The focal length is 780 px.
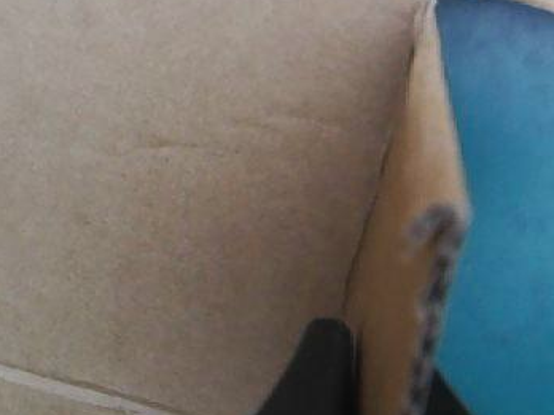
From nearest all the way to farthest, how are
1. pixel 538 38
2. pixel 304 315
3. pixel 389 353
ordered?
pixel 389 353, pixel 538 38, pixel 304 315

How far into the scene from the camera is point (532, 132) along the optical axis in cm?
16.5

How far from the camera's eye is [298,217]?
177 millimetres

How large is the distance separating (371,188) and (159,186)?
1.86 inches

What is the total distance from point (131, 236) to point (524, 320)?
9.2 centimetres

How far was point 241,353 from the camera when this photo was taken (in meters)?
0.19

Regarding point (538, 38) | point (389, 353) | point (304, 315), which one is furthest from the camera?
point (304, 315)

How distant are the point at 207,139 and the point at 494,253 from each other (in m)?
0.07

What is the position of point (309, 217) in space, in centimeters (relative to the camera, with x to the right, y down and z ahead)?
(0.7, 0.2, 17.7)

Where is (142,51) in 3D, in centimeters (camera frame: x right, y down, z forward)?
(-2.8, -3.3, 16.9)

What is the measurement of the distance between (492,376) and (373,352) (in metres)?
0.09

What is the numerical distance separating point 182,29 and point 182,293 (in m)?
0.06

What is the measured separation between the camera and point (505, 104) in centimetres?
16.4

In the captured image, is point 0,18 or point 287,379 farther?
point 0,18

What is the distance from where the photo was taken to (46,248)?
0.609ft

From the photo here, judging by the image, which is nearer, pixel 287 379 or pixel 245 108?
pixel 287 379

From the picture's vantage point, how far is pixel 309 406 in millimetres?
93

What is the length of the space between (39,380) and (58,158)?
0.06 meters

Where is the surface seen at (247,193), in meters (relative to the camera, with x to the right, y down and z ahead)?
(-0.006, -0.003, 0.176)

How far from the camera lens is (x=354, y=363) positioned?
0.356 feet

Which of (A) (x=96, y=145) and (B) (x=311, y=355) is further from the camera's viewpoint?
(A) (x=96, y=145)

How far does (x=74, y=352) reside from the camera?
19.3cm

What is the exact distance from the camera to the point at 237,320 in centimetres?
18.6
